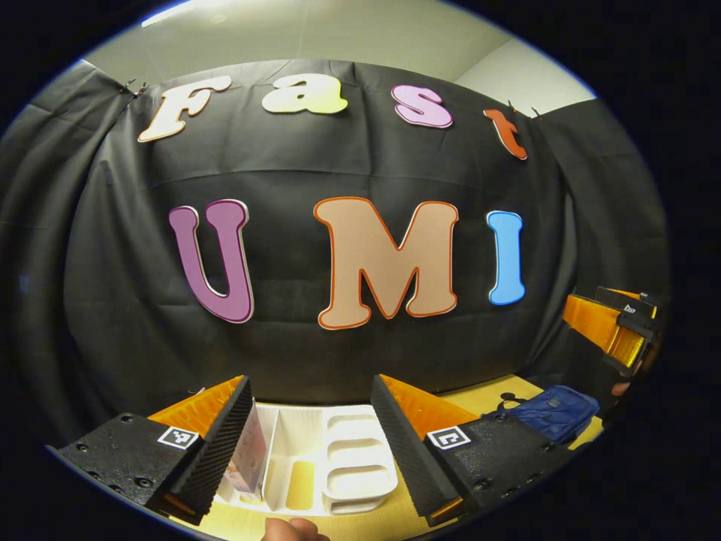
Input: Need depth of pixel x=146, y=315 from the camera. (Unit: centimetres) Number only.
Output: 44.8
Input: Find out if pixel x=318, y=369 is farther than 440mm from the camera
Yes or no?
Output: Yes
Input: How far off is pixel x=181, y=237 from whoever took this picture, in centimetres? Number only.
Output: 46.1
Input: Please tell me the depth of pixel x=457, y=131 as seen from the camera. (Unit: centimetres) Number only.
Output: 56.7
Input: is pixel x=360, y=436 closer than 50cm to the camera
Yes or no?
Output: Yes
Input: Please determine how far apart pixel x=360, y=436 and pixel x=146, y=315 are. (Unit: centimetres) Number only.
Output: 62.2
